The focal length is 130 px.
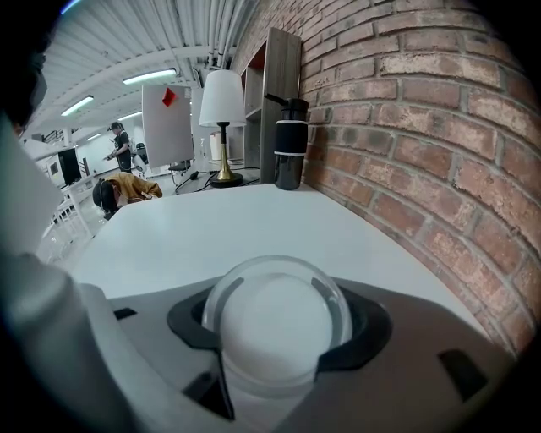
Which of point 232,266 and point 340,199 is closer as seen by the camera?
point 232,266

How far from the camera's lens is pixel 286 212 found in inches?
10.59

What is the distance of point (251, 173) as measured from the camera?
0.576 m

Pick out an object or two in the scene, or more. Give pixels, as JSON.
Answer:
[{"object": "cup", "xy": [275, 329]}]

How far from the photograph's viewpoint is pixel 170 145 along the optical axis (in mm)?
1104

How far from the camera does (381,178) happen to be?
21.0 centimetres

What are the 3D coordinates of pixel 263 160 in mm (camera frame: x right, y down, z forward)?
(-36, -204, 447)

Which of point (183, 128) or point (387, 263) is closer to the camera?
point (387, 263)

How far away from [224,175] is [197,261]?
1.208 ft

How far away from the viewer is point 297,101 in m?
0.257

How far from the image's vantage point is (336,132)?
283 millimetres

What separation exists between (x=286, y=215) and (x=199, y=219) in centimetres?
17.4

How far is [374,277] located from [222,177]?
498 mm

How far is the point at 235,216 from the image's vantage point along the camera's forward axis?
244 mm

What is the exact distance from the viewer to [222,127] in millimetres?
346

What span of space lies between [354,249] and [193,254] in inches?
9.58

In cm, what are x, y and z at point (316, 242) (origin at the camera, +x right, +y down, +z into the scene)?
(6.9, 4.3, 19.6)

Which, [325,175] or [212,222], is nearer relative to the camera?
[212,222]
